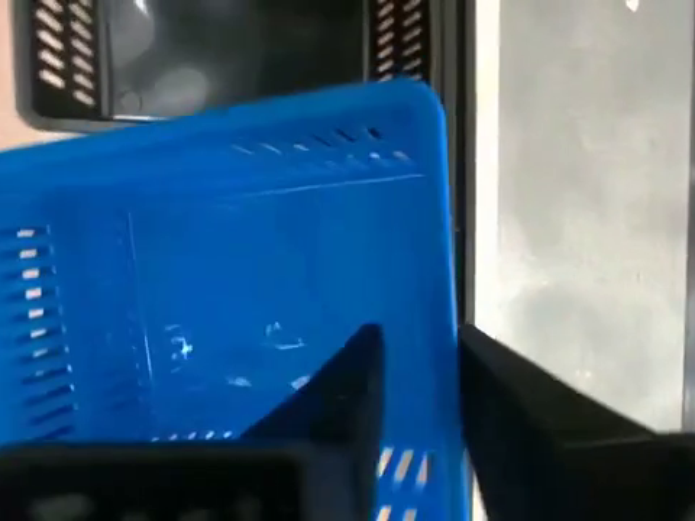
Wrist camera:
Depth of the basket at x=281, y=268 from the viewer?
The depth is 145 mm.
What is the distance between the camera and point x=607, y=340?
That's 1427 mm.
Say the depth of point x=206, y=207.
Its depth is about 146 mm.
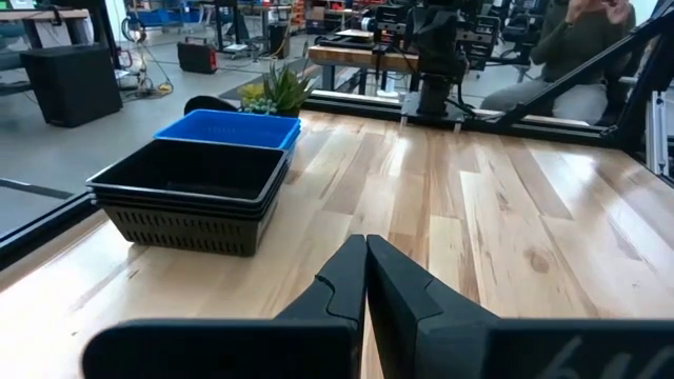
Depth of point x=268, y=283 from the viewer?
The depth is 309 mm.
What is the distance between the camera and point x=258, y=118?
That's 476 mm.
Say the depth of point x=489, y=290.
Its depth is about 312 mm.
